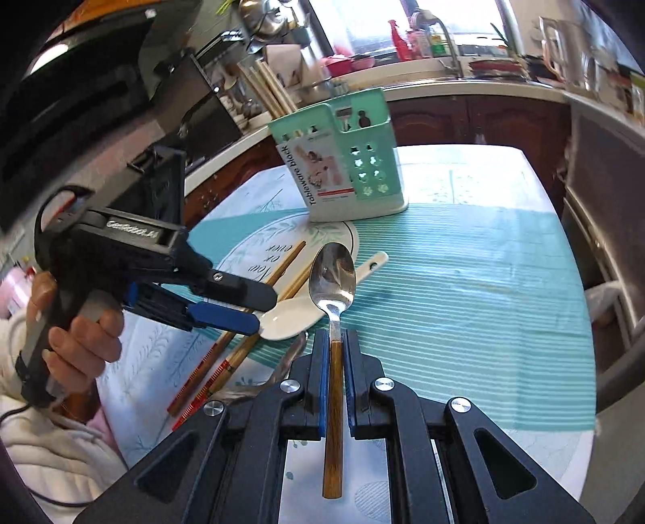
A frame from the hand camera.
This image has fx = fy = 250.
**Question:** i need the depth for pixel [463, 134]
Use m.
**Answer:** 0.614 m

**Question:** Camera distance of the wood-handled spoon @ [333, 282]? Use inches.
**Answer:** 5.7 in

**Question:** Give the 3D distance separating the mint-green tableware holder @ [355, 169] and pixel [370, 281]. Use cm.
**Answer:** 12.3 cm

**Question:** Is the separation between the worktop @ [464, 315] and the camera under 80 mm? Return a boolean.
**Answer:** false

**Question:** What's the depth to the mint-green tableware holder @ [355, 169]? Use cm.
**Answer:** 24.8 cm

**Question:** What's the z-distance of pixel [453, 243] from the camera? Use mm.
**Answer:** 215 mm

